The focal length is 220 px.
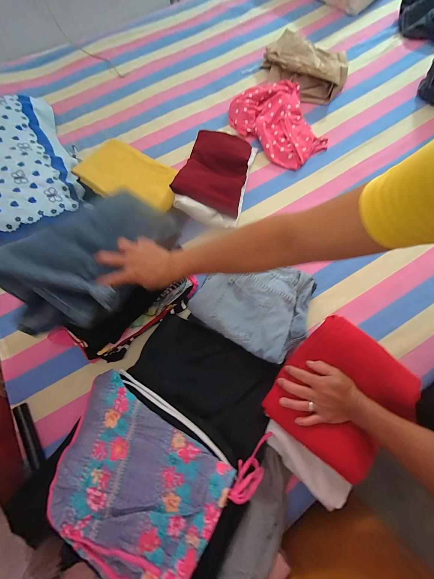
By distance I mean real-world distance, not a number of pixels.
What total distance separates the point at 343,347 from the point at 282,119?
0.713 m

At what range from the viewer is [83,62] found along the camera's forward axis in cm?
83.9

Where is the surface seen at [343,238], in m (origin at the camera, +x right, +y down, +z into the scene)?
(0.138, -0.055, 0.244)

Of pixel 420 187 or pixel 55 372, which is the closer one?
pixel 420 187

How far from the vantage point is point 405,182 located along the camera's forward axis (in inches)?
7.36

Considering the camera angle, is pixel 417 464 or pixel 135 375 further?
pixel 135 375

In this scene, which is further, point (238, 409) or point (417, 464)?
point (238, 409)

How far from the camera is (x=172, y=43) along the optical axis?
89.2 cm

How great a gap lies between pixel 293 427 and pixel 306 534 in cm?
20.9

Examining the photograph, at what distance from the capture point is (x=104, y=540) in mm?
335

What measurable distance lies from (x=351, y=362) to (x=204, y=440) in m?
0.310

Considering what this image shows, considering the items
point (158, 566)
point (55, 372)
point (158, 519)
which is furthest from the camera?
point (55, 372)

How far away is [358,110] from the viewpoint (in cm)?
76.8

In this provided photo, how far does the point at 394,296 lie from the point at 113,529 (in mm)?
736

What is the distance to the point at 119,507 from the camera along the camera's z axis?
35.3cm

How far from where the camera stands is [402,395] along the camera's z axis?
0.400 metres

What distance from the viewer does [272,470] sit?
0.417 metres

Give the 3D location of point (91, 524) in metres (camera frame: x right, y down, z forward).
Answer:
(-0.195, 0.365, 0.348)

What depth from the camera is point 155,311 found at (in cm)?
53.2

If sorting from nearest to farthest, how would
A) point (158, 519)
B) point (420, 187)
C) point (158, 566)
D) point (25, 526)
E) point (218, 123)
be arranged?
point (420, 187), point (158, 566), point (158, 519), point (25, 526), point (218, 123)

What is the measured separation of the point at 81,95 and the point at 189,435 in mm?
1120

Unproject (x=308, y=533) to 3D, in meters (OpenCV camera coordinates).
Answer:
(0.171, 0.453, 0.417)

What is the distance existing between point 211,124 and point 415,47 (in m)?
0.797
